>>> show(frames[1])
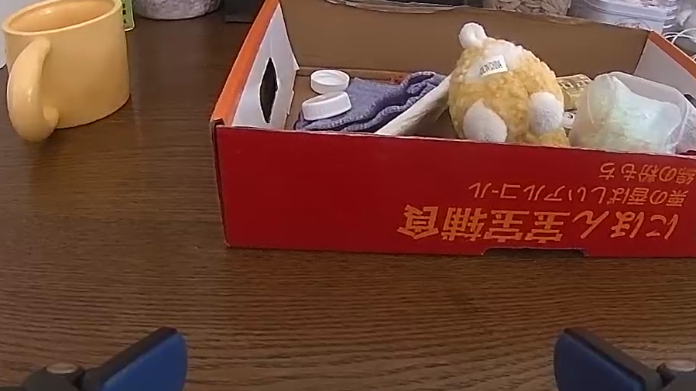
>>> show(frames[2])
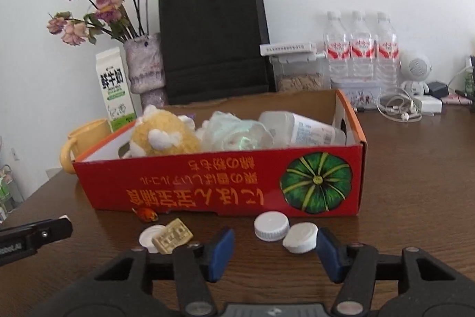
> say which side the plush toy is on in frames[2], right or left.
left
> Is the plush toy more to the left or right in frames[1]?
right
